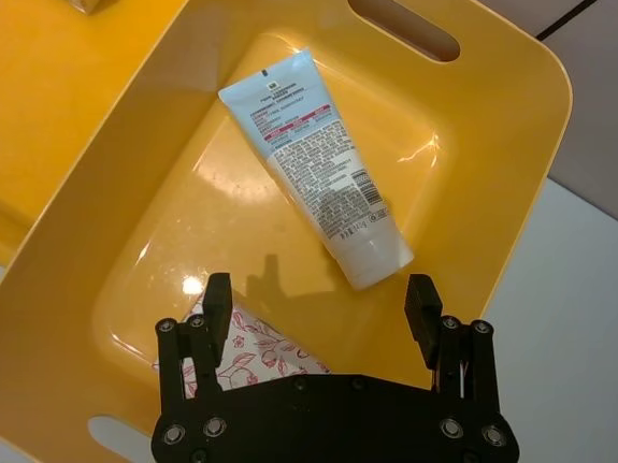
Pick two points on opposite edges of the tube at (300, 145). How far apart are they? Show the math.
True size ≈ 16.8 cm
Endpoints: (262, 70), (371, 284)
Size in pixels = √((371 - 262)² + (284 - 70)²) = 240 px
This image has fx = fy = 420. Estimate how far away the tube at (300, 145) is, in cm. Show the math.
Depth = focal length · true size / size in pixels = 420 · 16.8 / 240 = 29.4 cm
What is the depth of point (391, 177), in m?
0.334
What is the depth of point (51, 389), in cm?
22.6
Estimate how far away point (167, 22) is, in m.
0.324
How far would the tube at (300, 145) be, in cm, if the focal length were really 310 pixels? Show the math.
Depth = focal length · true size / size in pixels = 310 · 16.8 / 240 = 21.7 cm
